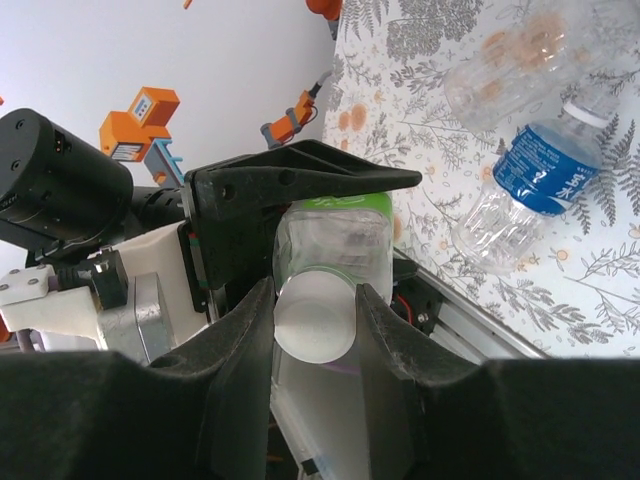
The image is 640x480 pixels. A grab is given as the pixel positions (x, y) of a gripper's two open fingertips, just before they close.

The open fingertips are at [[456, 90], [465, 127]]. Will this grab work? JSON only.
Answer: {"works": false, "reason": "slips"}

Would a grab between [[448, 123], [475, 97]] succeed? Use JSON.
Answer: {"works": true}

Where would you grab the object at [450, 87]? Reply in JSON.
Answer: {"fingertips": [[451, 119], [471, 96]]}

